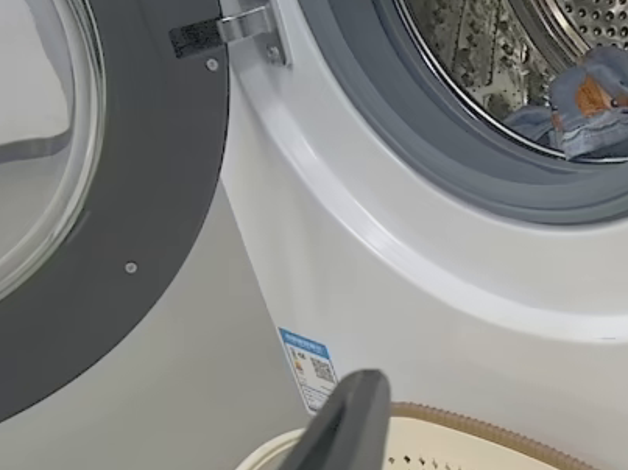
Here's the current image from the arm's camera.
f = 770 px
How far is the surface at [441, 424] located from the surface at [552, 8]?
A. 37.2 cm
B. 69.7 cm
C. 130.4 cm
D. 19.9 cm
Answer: A
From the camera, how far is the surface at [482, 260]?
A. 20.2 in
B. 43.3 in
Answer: A
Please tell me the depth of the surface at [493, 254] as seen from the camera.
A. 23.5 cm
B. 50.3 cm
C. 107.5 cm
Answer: B
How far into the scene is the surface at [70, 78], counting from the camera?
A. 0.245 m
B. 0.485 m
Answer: B
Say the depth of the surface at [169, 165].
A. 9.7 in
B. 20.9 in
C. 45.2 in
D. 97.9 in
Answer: B
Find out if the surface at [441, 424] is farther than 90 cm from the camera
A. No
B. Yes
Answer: A
